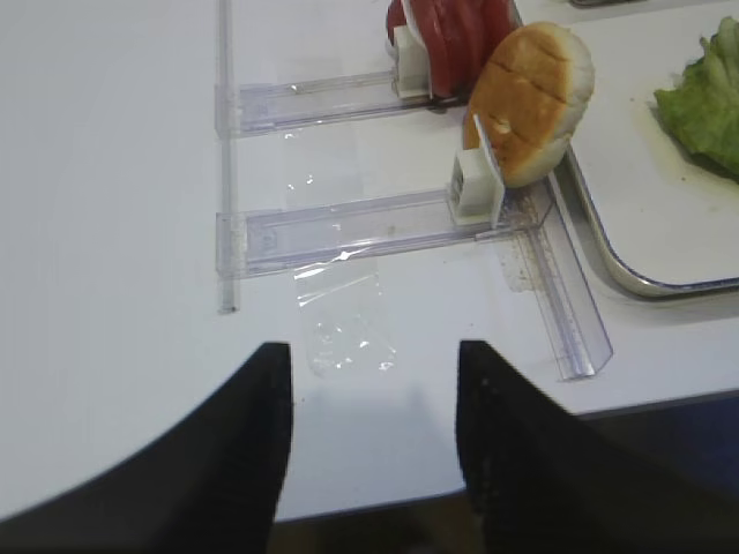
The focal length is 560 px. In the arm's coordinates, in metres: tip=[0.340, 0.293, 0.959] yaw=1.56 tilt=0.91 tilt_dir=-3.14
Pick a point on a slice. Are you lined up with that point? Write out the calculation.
Slice: at (535, 85)
Where the gripper would land if lowered straight down: (379, 486)
Offset right in the image ≈ 0.082 m
Offset up in the image ≈ 0.178 m
Image right, in the arm's axes = (cos(yaw), sin(yaw)) = (cos(1.56), sin(1.56)) = (0.011, 1.000)
Image up, in the arm's axes = (-sin(yaw), cos(yaw)) = (-1.000, 0.011)
Move = offset right × image right + offset up × image up = 0.082 × (0.011, 1.000) + 0.178 × (-1.000, 0.011) = (-0.177, 0.084) m
New position = tip + move = (0.340, 0.293) + (-0.177, 0.084) = (0.163, 0.377) m
Distance to move = √((-0.177)² + 0.084²) = 0.196 m
Lined up (within 0.02 m)? 0.196 ≥ 0.02, so no
